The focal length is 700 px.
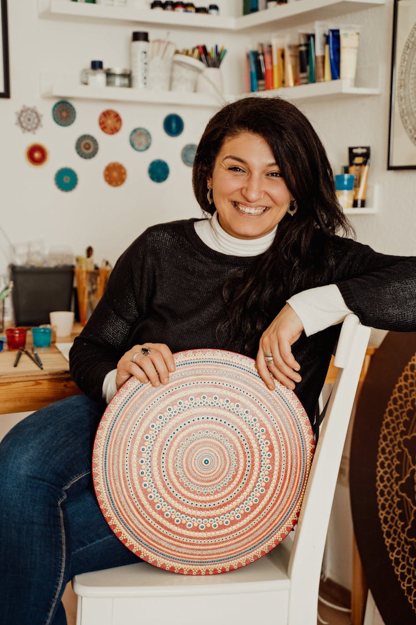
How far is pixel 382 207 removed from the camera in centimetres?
216

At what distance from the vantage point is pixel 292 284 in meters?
1.38

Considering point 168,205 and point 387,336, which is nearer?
point 387,336

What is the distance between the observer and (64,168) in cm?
246

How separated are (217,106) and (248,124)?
123 centimetres

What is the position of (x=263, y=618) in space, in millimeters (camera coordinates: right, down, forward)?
(95, 527, 1214)

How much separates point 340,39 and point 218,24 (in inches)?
21.0

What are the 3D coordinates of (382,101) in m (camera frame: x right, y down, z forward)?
(0.53, -0.64, 2.13)

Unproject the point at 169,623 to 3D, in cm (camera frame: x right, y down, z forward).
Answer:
(-7, 53, 120)

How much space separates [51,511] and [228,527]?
30 cm

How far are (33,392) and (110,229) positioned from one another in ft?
3.23

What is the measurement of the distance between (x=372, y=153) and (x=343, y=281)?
1040mm

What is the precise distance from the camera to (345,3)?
2119mm

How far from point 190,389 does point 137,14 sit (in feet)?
5.29

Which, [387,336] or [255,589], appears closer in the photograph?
[255,589]

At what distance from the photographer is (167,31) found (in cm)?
254

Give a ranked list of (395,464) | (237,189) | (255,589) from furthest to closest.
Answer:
(395,464), (237,189), (255,589)

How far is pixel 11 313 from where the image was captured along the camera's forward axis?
2359 millimetres

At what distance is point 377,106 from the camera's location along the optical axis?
84.5 inches

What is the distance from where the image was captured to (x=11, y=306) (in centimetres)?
235

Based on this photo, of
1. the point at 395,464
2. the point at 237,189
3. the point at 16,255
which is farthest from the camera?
the point at 16,255

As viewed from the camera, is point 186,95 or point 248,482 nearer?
point 248,482

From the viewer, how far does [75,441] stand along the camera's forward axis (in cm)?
128
